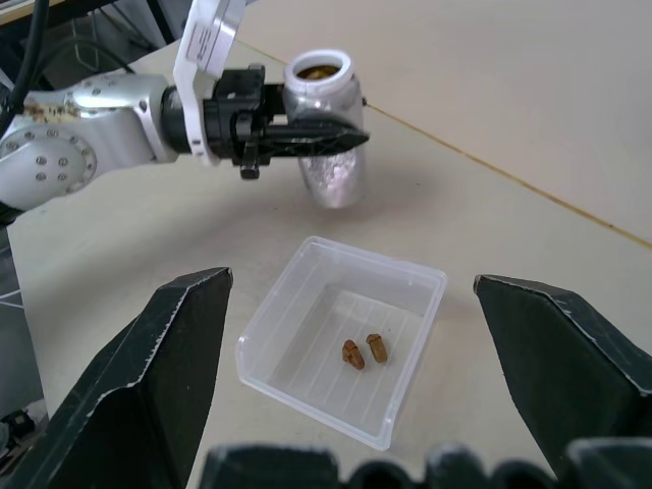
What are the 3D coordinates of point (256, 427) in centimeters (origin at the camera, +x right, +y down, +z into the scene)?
(-4.1, 11.6, 25.3)

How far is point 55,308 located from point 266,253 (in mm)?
190

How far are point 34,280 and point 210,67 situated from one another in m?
0.273

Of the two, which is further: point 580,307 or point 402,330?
point 402,330

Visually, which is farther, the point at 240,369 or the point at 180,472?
the point at 240,369

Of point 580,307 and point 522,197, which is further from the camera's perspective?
point 522,197

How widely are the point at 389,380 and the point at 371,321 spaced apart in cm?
4.5

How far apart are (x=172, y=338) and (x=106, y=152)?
0.844ft

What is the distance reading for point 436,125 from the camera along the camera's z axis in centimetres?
39.7

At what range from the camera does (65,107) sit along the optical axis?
264 mm

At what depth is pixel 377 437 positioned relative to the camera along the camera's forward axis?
222 mm

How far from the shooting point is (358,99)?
27.6 cm

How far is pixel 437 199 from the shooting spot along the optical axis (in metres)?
0.339

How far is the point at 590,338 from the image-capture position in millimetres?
65

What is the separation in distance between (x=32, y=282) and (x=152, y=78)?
0.754ft

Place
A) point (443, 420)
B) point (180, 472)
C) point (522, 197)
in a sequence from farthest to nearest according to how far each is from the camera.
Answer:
point (522, 197), point (443, 420), point (180, 472)

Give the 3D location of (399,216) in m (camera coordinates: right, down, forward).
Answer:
(0.065, -0.022, 0.334)

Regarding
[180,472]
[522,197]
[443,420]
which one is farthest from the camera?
[522,197]

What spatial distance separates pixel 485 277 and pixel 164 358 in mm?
76

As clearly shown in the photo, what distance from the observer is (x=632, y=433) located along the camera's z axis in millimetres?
60

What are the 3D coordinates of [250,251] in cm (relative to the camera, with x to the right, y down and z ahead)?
(-6.1, 0.7, 34.6)

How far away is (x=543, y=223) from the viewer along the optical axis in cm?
30.5

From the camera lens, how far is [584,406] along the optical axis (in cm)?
6.6
